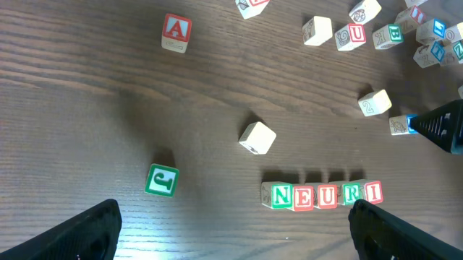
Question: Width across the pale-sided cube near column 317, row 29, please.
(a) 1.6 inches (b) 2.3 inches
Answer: a

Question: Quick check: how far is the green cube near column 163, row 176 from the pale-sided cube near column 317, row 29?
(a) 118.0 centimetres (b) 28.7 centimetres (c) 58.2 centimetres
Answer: b

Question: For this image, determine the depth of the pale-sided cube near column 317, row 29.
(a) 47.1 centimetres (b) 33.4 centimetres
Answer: b

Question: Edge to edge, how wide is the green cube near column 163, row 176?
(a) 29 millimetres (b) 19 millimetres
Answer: a

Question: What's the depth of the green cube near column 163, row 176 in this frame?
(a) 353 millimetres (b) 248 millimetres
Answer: b

